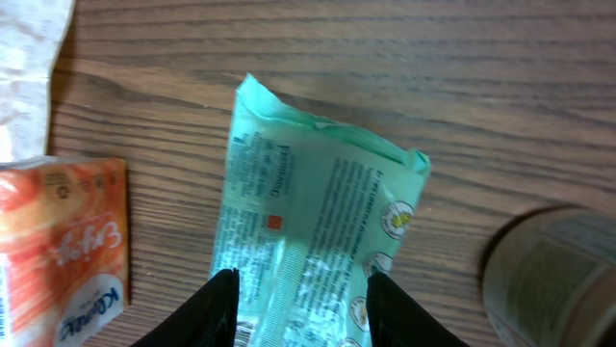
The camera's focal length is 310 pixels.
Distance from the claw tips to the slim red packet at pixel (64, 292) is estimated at 0.092 m.
